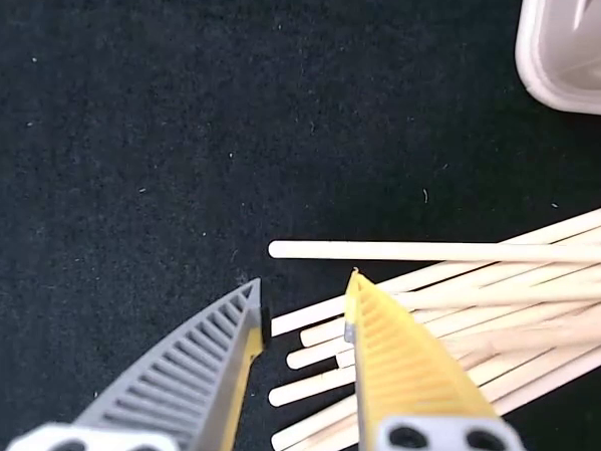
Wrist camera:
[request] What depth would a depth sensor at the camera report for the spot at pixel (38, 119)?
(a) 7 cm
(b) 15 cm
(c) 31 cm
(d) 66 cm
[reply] b
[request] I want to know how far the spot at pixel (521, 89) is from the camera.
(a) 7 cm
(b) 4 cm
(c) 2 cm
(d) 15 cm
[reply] d
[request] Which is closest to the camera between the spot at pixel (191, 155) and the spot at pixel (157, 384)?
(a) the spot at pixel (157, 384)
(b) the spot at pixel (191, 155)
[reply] a
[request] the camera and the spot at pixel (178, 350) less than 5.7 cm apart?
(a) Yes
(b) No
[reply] b
